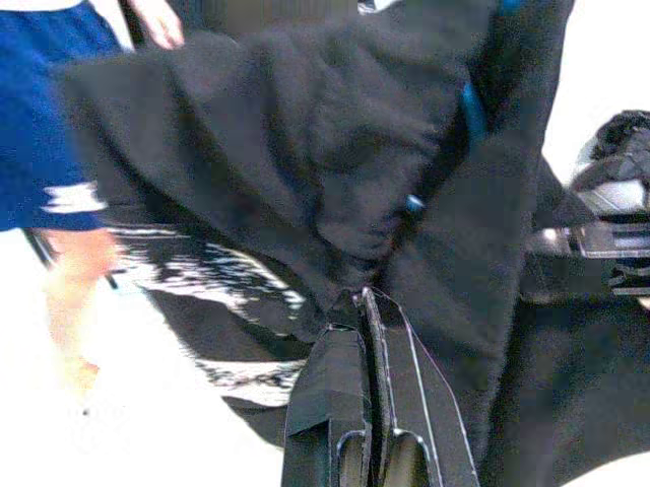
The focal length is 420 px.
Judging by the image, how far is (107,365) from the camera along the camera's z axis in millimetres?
1025

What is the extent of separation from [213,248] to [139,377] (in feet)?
3.185

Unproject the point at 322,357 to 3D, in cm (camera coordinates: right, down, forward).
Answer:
(-0.1, 2.2, 7.8)

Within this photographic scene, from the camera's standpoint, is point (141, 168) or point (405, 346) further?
point (141, 168)

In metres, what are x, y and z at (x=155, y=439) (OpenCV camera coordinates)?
(-0.368, 0.422, 0.880)

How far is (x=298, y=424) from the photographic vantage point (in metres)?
0.066

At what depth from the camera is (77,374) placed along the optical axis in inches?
39.40

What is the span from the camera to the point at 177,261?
17.1cm

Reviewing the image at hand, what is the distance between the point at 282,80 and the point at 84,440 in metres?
1.034

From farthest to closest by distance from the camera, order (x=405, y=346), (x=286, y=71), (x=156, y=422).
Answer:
(x=156, y=422)
(x=286, y=71)
(x=405, y=346)

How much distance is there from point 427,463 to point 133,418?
3.385 feet

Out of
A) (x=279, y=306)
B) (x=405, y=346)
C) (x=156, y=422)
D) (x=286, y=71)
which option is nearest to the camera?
(x=405, y=346)

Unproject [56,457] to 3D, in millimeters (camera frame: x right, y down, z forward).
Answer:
(-572, 452, 869)

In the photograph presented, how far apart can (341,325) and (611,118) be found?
3.674 feet

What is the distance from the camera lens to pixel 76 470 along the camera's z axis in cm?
84.5

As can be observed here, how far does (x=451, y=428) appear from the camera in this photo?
6.5cm

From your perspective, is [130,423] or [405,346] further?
[130,423]

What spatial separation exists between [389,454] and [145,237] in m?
0.134

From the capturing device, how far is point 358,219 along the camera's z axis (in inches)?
5.18

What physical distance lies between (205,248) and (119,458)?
2.964ft

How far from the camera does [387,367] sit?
2.85 inches

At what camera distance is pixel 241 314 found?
187 millimetres
